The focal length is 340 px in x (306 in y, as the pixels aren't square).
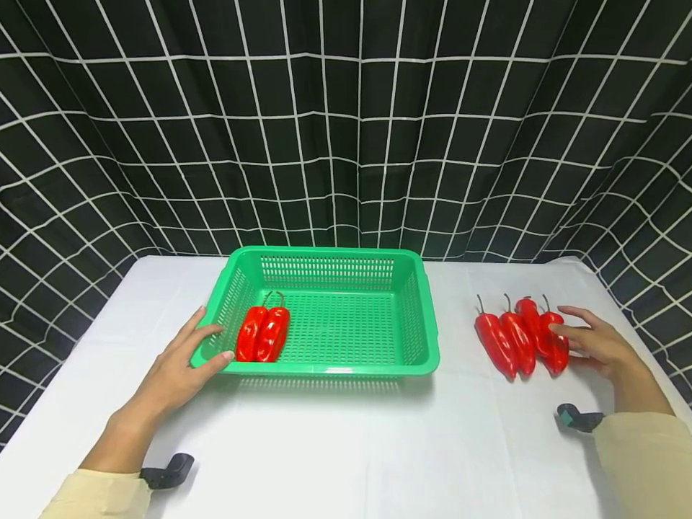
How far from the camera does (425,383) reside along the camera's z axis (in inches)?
21.53

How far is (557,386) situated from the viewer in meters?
0.537

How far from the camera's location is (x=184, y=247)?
0.767 meters

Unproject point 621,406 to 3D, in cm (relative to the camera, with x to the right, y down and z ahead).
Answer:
(35.8, 21.2, 43.2)

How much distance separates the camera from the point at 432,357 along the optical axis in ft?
1.538

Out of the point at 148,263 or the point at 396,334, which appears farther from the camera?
the point at 148,263

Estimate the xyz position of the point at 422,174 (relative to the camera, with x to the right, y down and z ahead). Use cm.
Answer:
(13.6, -16.7, 60.2)

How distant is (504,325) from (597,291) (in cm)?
26.0

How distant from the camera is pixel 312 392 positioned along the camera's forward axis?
0.547 metres

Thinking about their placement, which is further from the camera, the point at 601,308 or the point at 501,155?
the point at 601,308

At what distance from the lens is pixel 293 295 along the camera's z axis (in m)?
0.677

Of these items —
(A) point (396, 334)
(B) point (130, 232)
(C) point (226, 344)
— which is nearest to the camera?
(C) point (226, 344)

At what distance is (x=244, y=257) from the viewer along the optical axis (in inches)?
24.79

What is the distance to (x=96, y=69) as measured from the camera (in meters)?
0.462

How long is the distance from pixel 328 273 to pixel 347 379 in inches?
8.74

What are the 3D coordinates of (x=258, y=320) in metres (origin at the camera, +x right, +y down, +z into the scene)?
(-0.151, 0.116, 0.597)

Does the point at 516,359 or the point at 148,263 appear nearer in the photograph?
the point at 516,359

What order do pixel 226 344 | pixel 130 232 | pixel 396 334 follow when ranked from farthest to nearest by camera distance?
1. pixel 130 232
2. pixel 396 334
3. pixel 226 344

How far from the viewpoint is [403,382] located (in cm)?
54.6

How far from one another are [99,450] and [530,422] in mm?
554

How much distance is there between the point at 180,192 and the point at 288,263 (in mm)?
241

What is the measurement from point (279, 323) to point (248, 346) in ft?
0.212

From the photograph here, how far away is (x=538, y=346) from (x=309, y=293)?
1.377 ft
